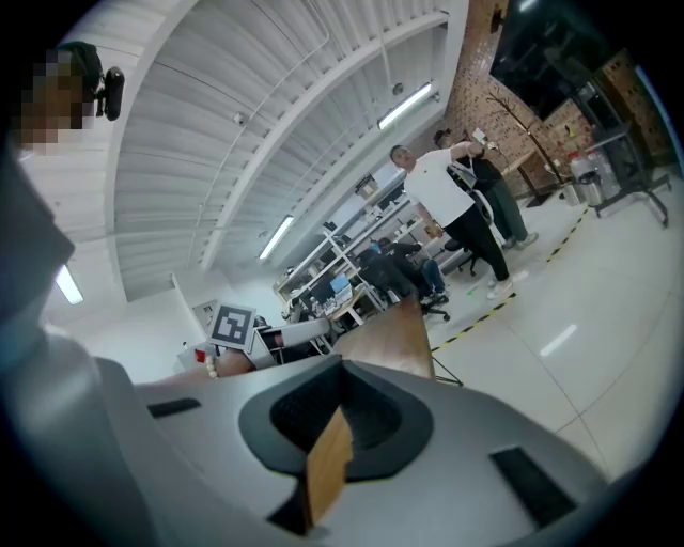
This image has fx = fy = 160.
How far is the spot at pixel (346, 212) from where the picture was taken?
Looks like 532 cm.
Camera-to-spot at pixel (304, 213) range?
It's 335 cm away.
The spot at pixel (376, 360) is less than 100 cm from camera, true?
yes
Tell me how far into the scene the spot at pixel (193, 232) sits, measured from the camera.
Its depth is about 185 cm.
Estimate the camera's range to the spot at pixel (231, 186).
Approximately 177 cm.
